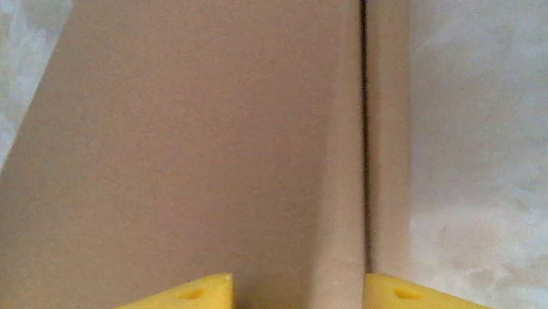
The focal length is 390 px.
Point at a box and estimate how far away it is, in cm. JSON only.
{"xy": [216, 124], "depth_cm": 11.9}
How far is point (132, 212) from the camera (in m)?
0.126
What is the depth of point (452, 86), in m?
0.159
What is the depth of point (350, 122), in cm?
11.0
